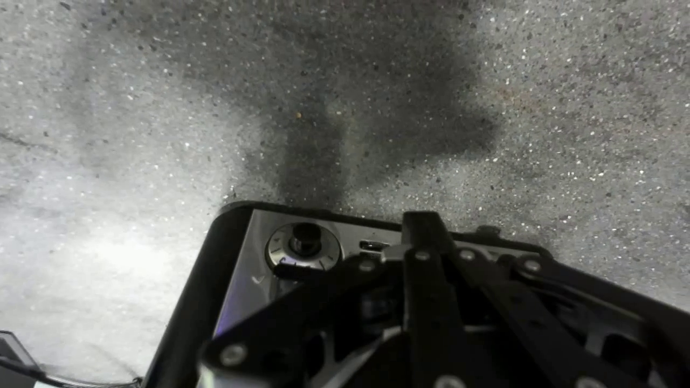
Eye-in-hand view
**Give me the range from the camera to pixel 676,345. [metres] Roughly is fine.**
0.09

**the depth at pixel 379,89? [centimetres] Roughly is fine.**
24

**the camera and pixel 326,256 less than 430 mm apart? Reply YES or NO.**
YES

